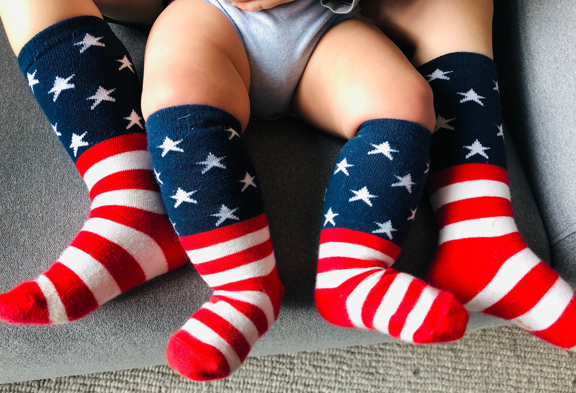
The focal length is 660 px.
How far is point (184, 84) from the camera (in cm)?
50.0
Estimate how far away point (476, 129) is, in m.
0.552
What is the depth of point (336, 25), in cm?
58.7
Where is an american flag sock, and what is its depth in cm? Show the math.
Location: (215, 236)
Edge pixels: (197, 105), (234, 370)
Size in the image = √((234 − 197)² + (370 − 105)²) = 268 px
Real size ≈ 20.0 cm
Distance = focal length × real size / size in the image = 660 × 20.0 / 268 = 49.3 cm
